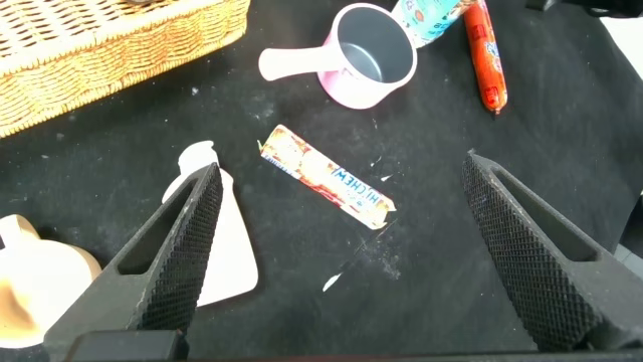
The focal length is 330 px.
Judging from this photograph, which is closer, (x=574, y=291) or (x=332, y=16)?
(x=574, y=291)

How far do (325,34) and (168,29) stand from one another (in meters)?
0.172

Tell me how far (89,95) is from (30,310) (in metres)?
0.148

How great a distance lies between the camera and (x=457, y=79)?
40.5 cm

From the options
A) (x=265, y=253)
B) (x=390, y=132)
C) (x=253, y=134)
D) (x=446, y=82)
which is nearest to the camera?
(x=265, y=253)

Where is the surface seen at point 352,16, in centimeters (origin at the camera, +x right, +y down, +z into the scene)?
(3.6, -15.6, 31.0)

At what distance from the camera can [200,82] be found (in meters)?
0.281

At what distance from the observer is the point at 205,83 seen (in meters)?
0.282

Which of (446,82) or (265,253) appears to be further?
(446,82)

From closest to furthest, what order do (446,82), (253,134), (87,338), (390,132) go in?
1. (87,338)
2. (253,134)
3. (390,132)
4. (446,82)

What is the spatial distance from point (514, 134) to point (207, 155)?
381 millimetres

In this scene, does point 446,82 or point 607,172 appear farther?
point 607,172

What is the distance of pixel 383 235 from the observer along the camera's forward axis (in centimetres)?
30.4

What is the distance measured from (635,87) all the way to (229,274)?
735mm

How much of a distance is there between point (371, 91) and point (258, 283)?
0.192 metres

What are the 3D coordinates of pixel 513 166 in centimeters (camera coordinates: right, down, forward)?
(24.6, -1.7, 39.8)

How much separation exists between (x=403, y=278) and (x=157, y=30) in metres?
0.282

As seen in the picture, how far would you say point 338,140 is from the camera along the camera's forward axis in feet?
1.037

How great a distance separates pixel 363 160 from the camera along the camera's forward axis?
0.320 m

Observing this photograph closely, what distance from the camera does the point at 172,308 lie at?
80 millimetres

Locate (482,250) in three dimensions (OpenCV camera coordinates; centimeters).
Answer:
(17.8, 7.6, 34.4)

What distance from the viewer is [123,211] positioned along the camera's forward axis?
23.3 centimetres

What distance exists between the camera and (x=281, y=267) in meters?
0.262
